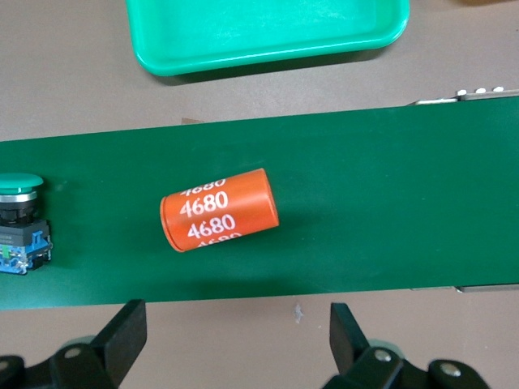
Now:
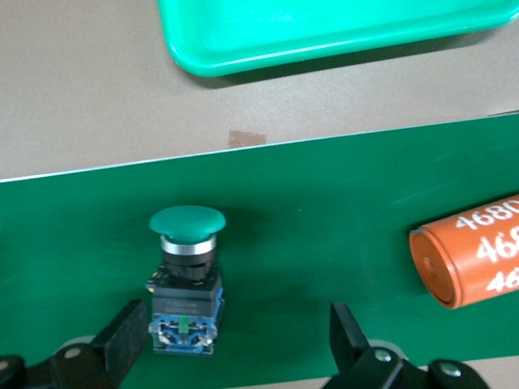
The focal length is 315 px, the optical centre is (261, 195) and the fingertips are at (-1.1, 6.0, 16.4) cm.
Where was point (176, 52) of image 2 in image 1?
[139, 57]
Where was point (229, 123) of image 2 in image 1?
[182, 112]
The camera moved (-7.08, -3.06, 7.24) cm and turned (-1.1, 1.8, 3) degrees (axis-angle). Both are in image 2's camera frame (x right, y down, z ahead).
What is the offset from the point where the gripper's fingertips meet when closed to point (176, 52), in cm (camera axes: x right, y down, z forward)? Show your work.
Same point in image 1: (139, 57)
Lens distortion: small
Corrected for the turn = (139, 57) rotated by (1.1, -1.8, -3) degrees = (119, 55)
Shift in x = 119 - 176 = -57 px
Pixels from centre = 119 - 261 = -142 px
Depth = (focal length * move right - pixels from centre * move ahead) / shift = (315 * (-7.08) - (-142) * 7.24) / (-57) = (-2230.2 - (-1028.08)) / (-57) = -1202.12 / (-57) = 21.1 cm
Right of the camera ~ -5.8 cm
Down from the camera ~ -9.7 cm
From the fingertips = (right, down, depth) - fingertips = (-5.8, -9.7, 21.1) - (-1.1, 6.0, 16.4) = (-4.7, -15.7, 4.7) cm
Between the fingers? no
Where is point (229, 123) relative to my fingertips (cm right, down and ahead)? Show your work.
Same point in image 1: (182, 112)
Lens distortion: small
Corrected for the turn = (182, 112) rotated by (1.1, -1.8, -3) degrees = (166, 109)
Shift in x = 166 - 229 = -63 px
Pixels from centre = 166 - 261 = -95 px
Depth = (focal length * move right - pixels from centre * move ahead) / shift = (315 * (-7.08) - (-95) * 7.24) / (-63) = (-2230.2 - (-687.8)) / (-63) = -1542.4 / (-63) = 24.5 cm
Right of the camera = (x - centre x) * depth / focal length = (229 - 261) * 24.5 / 315 = -2.5 cm
Down from the camera = (y - centre y) * depth / focal length = (123 - 195) * 24.5 / 315 = -5.6 cm
From the fingertips = (right, down, depth) - fingertips = (-2.5, -5.6, 24.5) - (-1.1, 6.0, 16.4) = (-1.4, -11.6, 8.1) cm
Between the fingers? no
